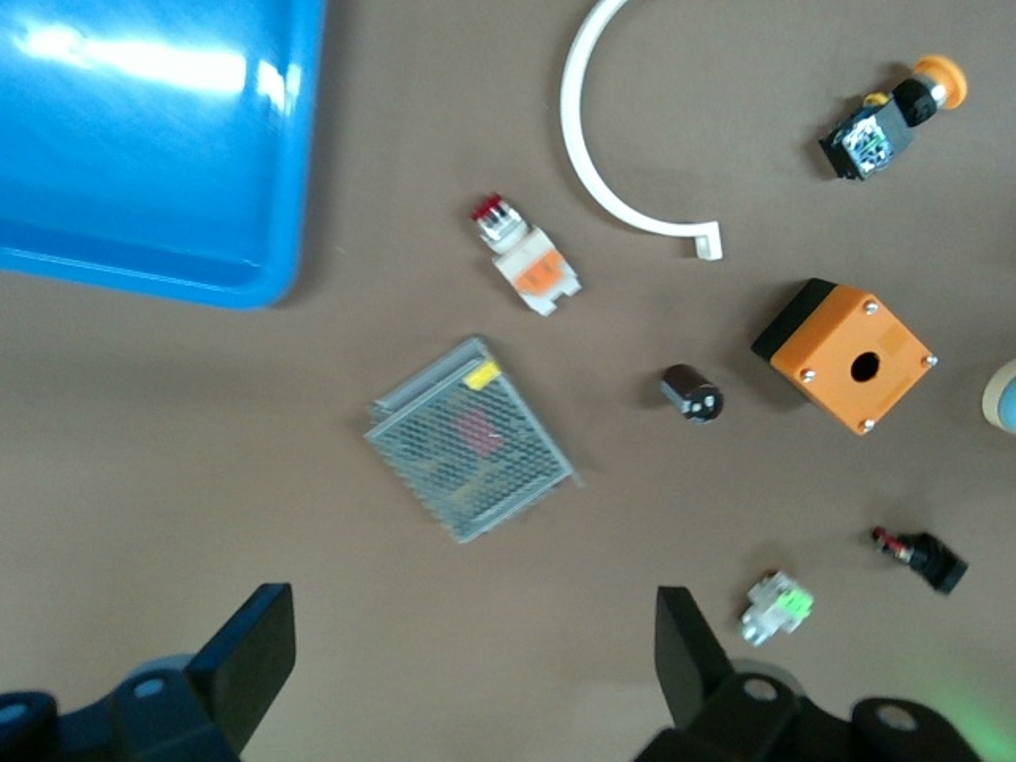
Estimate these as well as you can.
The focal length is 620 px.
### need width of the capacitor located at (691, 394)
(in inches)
1.1 inches

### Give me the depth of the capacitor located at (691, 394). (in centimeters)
41.9 centimeters

